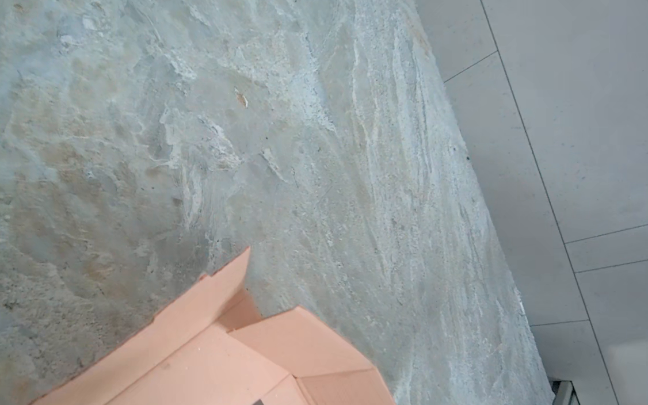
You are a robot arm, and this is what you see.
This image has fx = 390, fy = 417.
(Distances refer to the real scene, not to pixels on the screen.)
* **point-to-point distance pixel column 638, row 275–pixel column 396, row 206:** 35.1 centimetres.
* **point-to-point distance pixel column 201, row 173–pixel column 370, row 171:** 17.1 centimetres.
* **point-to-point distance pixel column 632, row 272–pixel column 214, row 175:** 53.1 centimetres.
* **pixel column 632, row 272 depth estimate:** 53.4 centimetres.
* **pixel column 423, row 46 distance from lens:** 51.3 centimetres.
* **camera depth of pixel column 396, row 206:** 36.2 centimetres.
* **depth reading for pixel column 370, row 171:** 34.6 centimetres.
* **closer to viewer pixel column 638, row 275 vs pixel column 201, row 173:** Pixel column 201, row 173.
